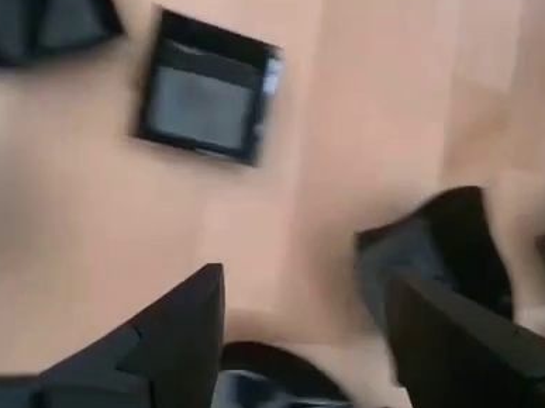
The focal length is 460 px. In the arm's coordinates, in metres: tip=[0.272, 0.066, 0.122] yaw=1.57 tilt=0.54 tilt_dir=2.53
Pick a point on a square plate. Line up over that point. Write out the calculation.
Square plate: at (209, 83)
Where the gripper would land: (203, 272)
Gap right in the picture ≈ -0.003 m
Gap up in the picture ≈ 0.088 m
Picture right, in the arm's axes = (cos(yaw), sin(yaw)) = (cos(1.57), sin(1.57)) = (0.001, 1.000)
Picture up, in the arm's axes = (-sin(yaw), cos(yaw)) = (-1.000, 0.001)
Move = gap right × picture right + gap up × picture up = -0.003 × (0.001, 1.000) + 0.088 × (-1.000, 0.001) = (-0.088, -0.003) m
Target = tip + move = (0.272, 0.066) + (-0.088, -0.003) = (0.184, 0.063) m
Distance to move = √((-0.088)² + (-0.003)²) = 0.088 m
Lined up before moving (within 0.02 m)? 0.088 ≥ 0.02, so no
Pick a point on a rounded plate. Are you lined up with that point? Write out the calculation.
Rounded plate: at (271, 389)
Where the gripper would land: (203, 272)
Gap right in the picture ≈ 0.029 m
Gap up in the picture ≈ -0.053 m
Picture right, in the arm's axes = (cos(yaw), sin(yaw)) = (cos(1.57), sin(1.57)) = (0.001, 1.000)
Picture up, in the arm's axes = (-sin(yaw), cos(yaw)) = (-1.000, 0.001)
Move = gap right × picture right + gap up × picture up = 0.029 × (0.001, 1.000) + (-0.053) × (-1.000, 0.001) = (0.053, 0.029) m
Target = tip + move = (0.272, 0.066) + (0.053, 0.029) = (0.325, 0.095) m
Distance to move = √(0.053² + 0.029²) = 0.060 m
Lined up (within 0.02 m)? 0.060 ≥ 0.02, so no
